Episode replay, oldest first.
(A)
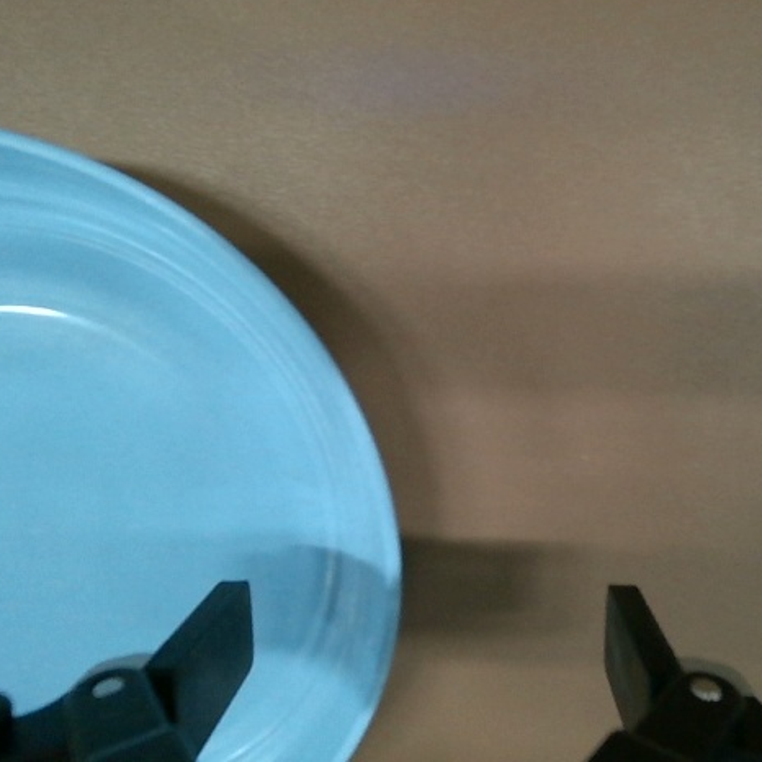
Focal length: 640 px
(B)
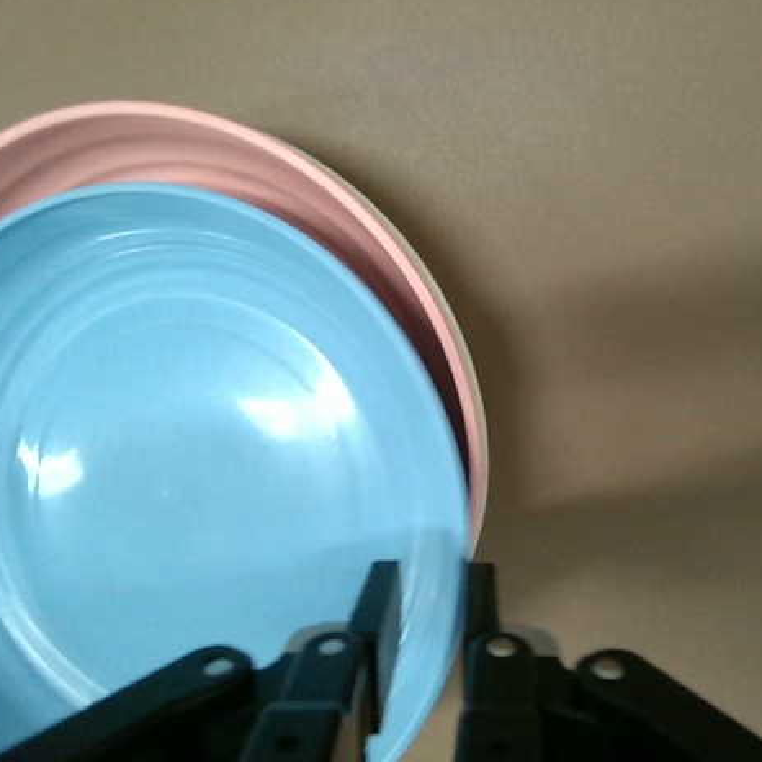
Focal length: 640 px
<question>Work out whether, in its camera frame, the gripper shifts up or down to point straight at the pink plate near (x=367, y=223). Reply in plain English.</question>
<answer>Looks like up.</answer>
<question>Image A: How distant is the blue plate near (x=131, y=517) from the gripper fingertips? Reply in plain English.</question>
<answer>It measures 0.080 m.</answer>
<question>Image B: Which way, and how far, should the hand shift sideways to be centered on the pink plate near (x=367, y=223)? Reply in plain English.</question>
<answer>0.016 m to the left.</answer>
